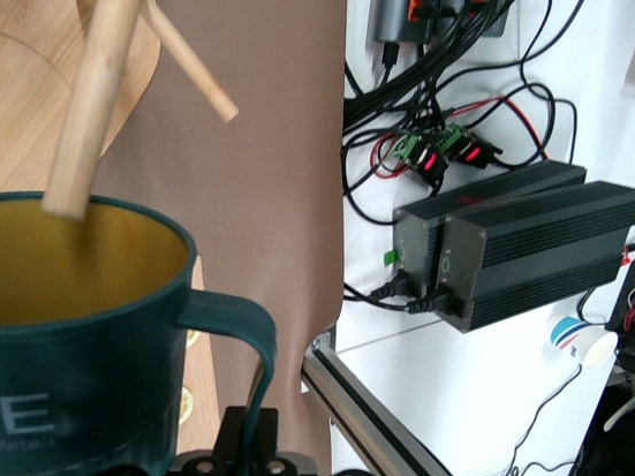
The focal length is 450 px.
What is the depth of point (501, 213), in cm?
44.5
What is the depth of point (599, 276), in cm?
52.9
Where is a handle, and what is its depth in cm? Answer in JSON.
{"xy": [97, 51], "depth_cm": 14.7}
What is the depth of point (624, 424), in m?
1.335
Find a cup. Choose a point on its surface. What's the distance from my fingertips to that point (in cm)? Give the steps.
Where the fingertips would meet: pixel (251, 450), depth ≈ 16.4 cm
Cup: pixel (589, 342), depth ≈ 68.5 cm
Ahead = object depth − fingertip depth = 68.5 − 16.4 = 52.1 cm
Right of the fingertips ≈ 49.1 cm
Down from the fingertips ≈ 3.3 cm
Total distance = √(ahead² + right² + down²) = √(52.1² + 49.1² + 3.3²) = 71.7 cm
